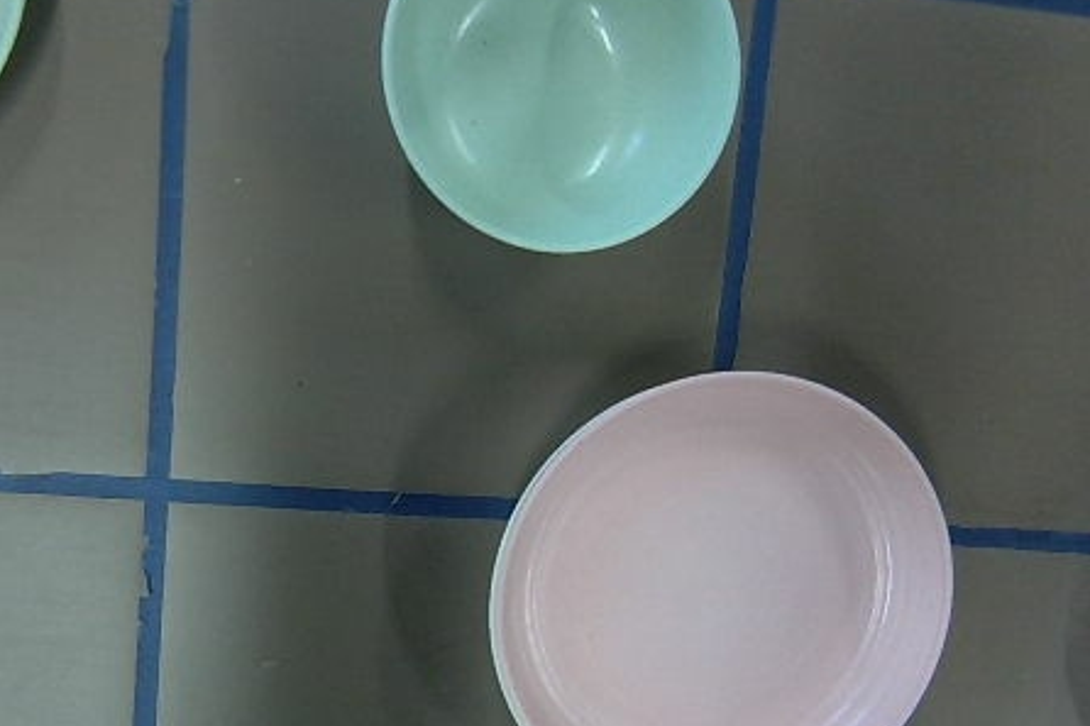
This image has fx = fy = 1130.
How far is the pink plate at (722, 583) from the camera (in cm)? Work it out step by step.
Actual size ≈ 20.2 cm
Edges: (509, 705), (931, 494)
Size in pixels = √((931 − 509)² + (705 − 494)²) = 472 px
Distance = focal length × actual size ÷ size in pixels = 1130 × 20.2 ÷ 472 = 48.4 cm
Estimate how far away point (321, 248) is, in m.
0.47
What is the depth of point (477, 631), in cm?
50.4
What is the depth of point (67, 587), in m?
0.48
